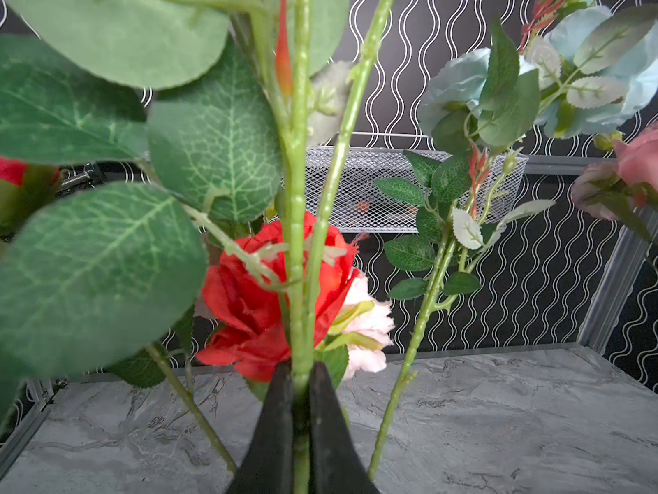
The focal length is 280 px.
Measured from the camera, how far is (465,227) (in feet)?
0.628

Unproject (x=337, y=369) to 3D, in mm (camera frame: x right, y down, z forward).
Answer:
(4, 63, 158)

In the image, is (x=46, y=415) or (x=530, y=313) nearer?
(x=46, y=415)

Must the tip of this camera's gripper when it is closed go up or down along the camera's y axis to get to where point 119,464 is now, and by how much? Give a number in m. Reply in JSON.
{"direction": "down", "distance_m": 0.234}

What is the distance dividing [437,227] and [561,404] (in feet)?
1.864

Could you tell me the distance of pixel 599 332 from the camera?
745 mm

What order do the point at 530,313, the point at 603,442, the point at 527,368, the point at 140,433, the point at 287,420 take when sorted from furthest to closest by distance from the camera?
the point at 530,313 → the point at 527,368 → the point at 603,442 → the point at 140,433 → the point at 287,420

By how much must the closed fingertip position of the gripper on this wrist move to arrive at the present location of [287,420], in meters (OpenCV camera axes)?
(-0.001, -0.007, -0.029)

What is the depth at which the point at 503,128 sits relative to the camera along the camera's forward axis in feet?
0.602

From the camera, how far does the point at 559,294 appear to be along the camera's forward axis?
28.00 inches

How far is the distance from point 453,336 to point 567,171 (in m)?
0.384

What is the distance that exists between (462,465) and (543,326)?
45.4cm

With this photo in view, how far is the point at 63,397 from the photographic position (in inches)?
17.43

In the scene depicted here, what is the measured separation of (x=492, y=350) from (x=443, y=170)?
641mm

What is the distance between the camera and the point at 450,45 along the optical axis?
46.5 centimetres

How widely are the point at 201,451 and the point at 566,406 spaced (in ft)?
2.085

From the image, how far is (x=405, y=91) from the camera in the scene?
474 mm

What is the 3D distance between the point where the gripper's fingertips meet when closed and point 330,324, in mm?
30

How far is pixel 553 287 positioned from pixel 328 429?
82.3cm

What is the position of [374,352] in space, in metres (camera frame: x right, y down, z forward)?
(0.027, 0.059, 0.175)

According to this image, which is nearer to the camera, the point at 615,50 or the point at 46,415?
the point at 615,50

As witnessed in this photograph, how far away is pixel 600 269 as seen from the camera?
0.710 metres

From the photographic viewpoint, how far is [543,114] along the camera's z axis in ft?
0.693

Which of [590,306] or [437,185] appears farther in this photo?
[590,306]

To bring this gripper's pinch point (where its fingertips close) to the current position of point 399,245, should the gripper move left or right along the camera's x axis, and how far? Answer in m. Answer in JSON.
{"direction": "right", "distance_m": 0.066}

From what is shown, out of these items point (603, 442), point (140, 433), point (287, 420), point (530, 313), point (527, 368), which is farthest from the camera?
point (530, 313)

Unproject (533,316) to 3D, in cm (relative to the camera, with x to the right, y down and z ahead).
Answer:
(48.4, 15.2, 71.7)
